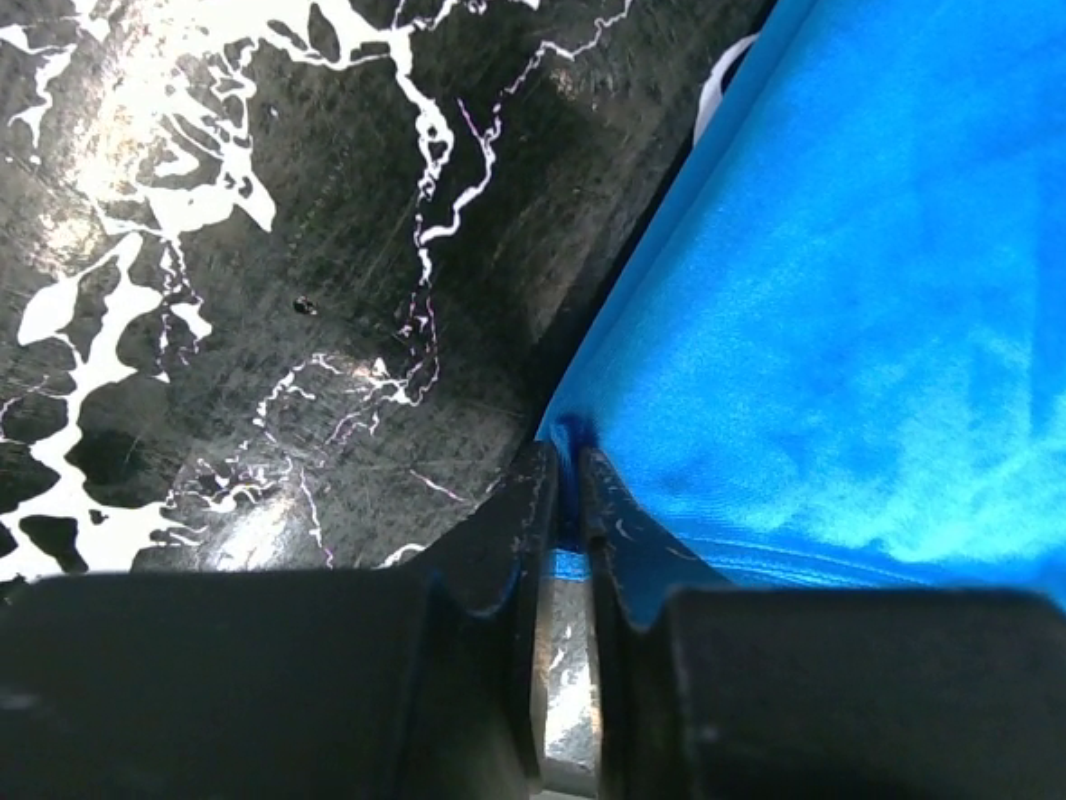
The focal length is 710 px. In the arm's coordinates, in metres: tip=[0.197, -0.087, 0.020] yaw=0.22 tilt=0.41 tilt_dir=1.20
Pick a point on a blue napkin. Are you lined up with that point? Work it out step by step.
Blue napkin: at (864, 365)
Where the gripper would land: (569, 458)
Error right in the image ≈ 0.071 m
Error up in the image ≈ 0.012 m
Image right, in the arm's axes = (cos(yaw), sin(yaw)) = (cos(0.22), sin(0.22)) = (0.976, 0.218)
Image up, in the arm's axes = (-sin(yaw), cos(yaw)) = (-0.218, 0.976)
Move = error right × image right + error up × image up = 0.071 × (0.976, 0.218) + 0.012 × (-0.218, 0.976) = (0.067, 0.027) m
New position = tip + move = (0.197, -0.087) + (0.067, 0.027) = (0.264, -0.060) m
Distance to move = √(0.067² + 0.027²) = 0.072 m
Lined up (within 0.02 m)? 0.072 ≥ 0.02, so no
